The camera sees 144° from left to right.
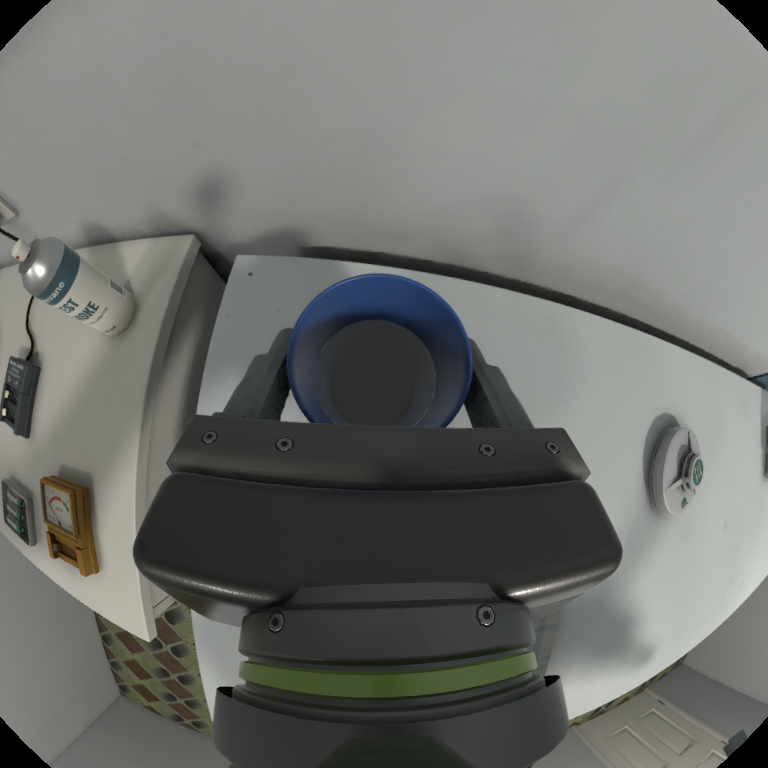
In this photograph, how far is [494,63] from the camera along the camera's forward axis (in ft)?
0.303

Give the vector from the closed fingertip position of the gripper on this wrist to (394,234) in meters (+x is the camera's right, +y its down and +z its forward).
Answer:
(0.014, -0.127, 0.113)

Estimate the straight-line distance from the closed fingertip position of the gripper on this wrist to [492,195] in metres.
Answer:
0.165

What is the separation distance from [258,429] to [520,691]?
0.079m

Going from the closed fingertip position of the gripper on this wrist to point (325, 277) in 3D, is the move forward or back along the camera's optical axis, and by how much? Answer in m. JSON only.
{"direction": "forward", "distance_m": 0.066}

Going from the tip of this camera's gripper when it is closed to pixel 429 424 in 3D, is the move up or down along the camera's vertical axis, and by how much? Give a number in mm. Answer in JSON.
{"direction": "down", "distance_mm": 37}

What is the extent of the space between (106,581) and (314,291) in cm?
39.9

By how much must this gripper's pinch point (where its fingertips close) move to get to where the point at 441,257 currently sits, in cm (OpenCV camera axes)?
(6.5, -11.6, 14.2)

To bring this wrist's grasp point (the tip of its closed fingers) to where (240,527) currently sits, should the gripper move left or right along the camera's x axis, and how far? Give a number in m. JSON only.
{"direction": "left", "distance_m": 0.024}

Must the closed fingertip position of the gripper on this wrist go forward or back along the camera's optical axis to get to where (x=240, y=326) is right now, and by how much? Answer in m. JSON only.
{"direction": "forward", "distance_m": 0.053}

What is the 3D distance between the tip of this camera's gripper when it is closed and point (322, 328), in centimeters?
3.4

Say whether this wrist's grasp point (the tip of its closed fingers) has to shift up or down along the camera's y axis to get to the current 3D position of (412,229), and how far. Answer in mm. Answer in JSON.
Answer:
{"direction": "up", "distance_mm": 127}

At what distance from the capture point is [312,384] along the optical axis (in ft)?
0.486

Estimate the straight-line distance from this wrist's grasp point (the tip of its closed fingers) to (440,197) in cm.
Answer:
15.3

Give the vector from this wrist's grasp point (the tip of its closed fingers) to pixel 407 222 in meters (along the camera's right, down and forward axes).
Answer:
(0.025, -0.130, 0.093)

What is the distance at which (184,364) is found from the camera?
32.4 centimetres

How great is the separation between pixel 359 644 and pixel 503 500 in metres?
0.043

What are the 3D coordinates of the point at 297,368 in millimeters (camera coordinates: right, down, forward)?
(-36, -6, 123)

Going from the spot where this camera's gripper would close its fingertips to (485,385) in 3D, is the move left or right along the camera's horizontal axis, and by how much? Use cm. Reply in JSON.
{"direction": "right", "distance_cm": 4.6}

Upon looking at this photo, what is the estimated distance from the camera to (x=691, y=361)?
0.255 m
